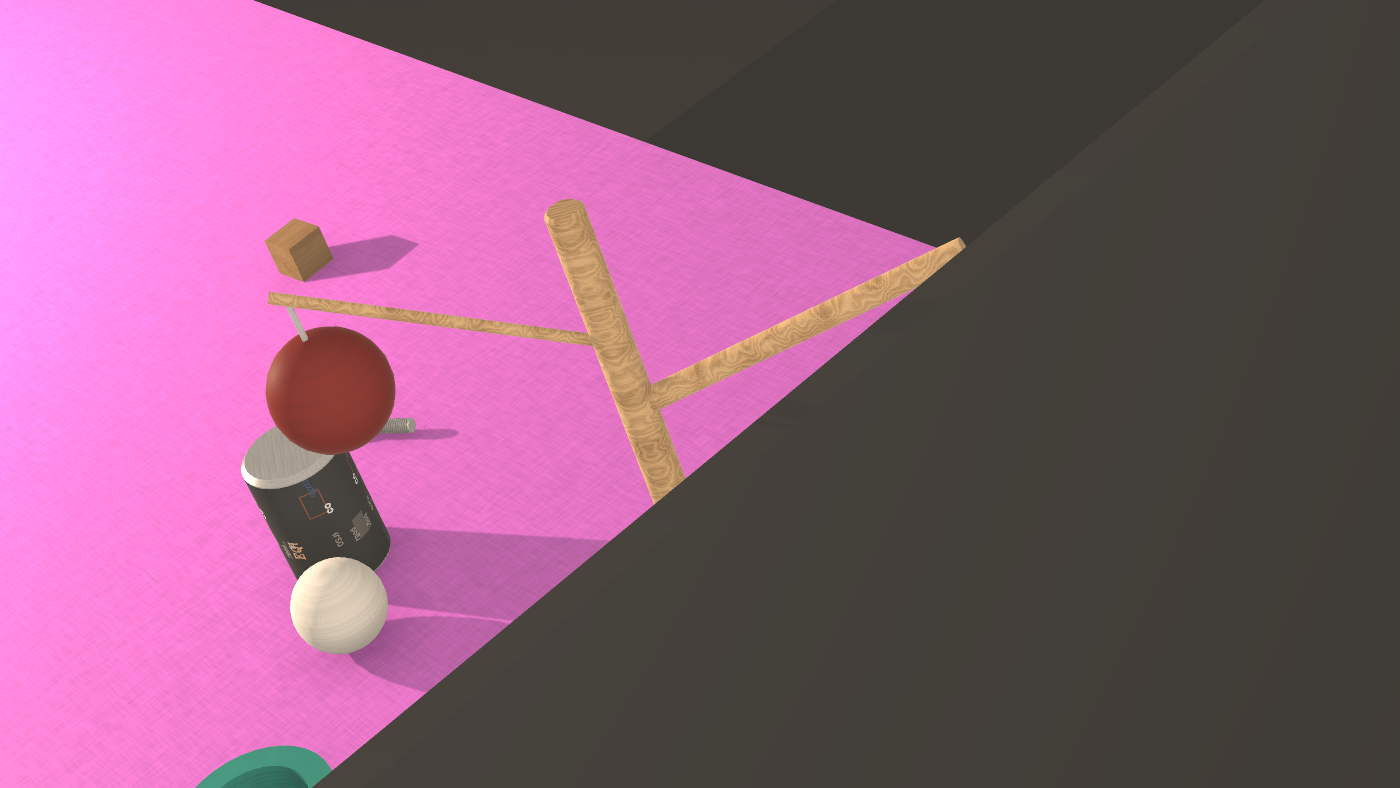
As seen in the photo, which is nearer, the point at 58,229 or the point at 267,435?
the point at 267,435

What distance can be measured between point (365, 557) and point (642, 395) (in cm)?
51.4

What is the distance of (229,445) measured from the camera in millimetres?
1823

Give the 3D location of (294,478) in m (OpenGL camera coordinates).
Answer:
(-0.281, -0.058, -1.574)

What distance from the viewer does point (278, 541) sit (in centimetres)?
162.3

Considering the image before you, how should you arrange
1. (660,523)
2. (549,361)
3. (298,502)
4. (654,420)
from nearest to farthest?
(660,523)
(654,420)
(298,502)
(549,361)

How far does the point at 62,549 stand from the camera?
177.5 cm

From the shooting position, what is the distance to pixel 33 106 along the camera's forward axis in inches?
95.39

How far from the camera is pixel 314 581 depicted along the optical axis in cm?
154.8

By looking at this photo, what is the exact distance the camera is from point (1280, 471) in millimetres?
1296

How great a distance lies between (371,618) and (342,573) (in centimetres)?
3.7

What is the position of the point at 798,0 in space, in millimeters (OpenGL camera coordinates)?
(161, 643, -3720)

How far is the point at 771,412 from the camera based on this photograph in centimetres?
102.5

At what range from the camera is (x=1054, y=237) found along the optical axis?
3.585ft

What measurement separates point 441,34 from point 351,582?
2559mm

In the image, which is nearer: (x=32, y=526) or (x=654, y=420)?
(x=654, y=420)

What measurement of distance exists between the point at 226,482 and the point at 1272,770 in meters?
0.84
